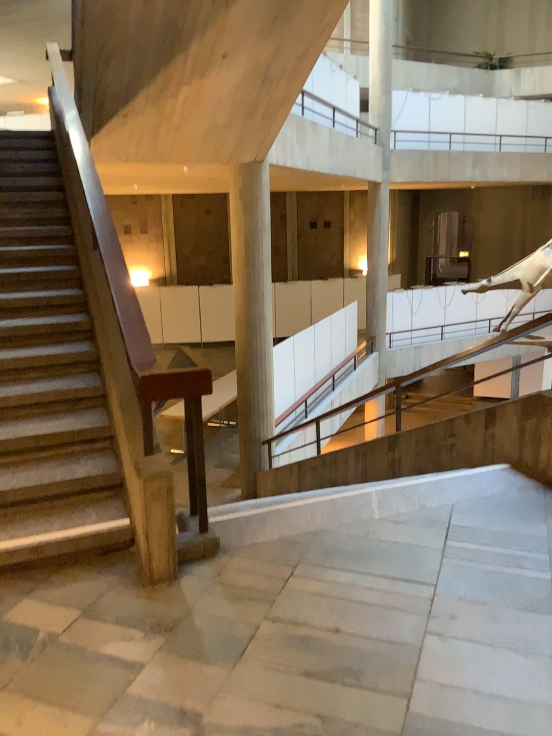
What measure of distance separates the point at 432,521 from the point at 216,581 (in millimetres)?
1160

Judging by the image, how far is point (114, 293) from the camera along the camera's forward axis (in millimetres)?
3411

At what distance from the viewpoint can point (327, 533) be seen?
10.4 ft

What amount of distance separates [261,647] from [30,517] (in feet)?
4.65

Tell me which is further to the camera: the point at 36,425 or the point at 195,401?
the point at 36,425

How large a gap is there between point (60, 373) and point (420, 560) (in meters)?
2.33

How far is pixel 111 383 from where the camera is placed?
3.28 meters

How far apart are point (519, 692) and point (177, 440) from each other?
2.15 m

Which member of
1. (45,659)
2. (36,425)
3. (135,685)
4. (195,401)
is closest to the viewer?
(135,685)

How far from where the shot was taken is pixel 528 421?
376 cm

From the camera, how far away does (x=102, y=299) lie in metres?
3.43

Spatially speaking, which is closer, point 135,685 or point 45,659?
point 135,685

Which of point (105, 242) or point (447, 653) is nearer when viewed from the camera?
point (447, 653)

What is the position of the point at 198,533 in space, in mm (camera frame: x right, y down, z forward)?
(-360, 767, 2978)

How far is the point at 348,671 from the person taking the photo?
7.25 feet

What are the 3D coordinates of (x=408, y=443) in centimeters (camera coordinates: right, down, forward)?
(102, 58, 489)

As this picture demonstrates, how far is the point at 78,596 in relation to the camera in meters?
2.71

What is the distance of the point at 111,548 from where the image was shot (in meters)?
3.05

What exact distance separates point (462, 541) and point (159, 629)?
145 centimetres

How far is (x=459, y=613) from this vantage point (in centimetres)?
248

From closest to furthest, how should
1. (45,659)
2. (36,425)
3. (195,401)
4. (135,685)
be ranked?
(135,685) < (45,659) < (195,401) < (36,425)

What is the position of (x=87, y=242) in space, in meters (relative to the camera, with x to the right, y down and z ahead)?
(-1.08, -0.72, 3.64)

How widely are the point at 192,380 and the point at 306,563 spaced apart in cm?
99
